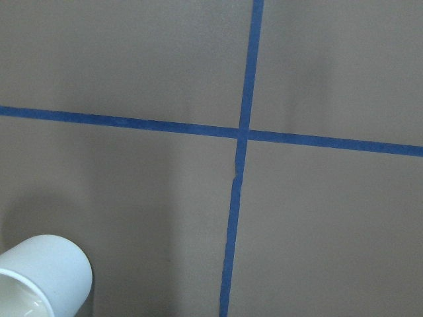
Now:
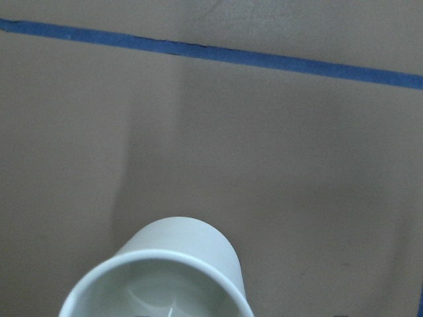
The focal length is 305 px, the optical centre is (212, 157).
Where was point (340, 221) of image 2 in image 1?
[161, 231]
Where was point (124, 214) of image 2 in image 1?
[10, 234]
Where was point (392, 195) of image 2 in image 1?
[197, 211]
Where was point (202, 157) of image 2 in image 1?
[60, 191]
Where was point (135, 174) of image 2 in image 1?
[14, 205]
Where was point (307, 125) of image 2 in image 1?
[132, 165]
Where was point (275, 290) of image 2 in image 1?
[121, 280]
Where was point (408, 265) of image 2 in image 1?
[212, 259]
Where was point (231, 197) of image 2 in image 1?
[84, 218]
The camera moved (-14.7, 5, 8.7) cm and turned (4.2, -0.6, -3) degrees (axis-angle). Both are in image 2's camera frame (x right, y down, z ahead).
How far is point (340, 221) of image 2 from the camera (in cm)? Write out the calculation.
Match in image 1: (161, 231)
Lens distortion: small
With the camera's turn undone = (161, 231) rotated by (-4.2, 0.6, 3) degrees = (159, 252)
Disparity in x = 159 - 340 = -181 px
Pixels from centre = 159 - 212 = -53 px
Depth = (focal length × move right - pixels from centre × move ahead) / disparity = (305 × (-14.7) - (-53) × 8.7) / (-181) = (-4483.5 - (-461.1)) / (-181) = -4022.4 / (-181) = 22.2 cm
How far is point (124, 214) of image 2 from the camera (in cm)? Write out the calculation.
Match in image 1: (10, 234)
Lens distortion: small
With the camera's turn undone = (10, 234) rotated by (-4.2, 0.6, 3) degrees = (6, 247)
Disparity in x = 6 - 124 = -118 px
Pixels from centre = 6 - 212 = -206 px
Depth = (focal length × move right - pixels from centre × move ahead) / disparity = (305 × (-14.7) - (-206) × 8.7) / (-118) = (-4483.5 - (-1792.2)) / (-118) = -2691.3 / (-118) = 22.8 cm
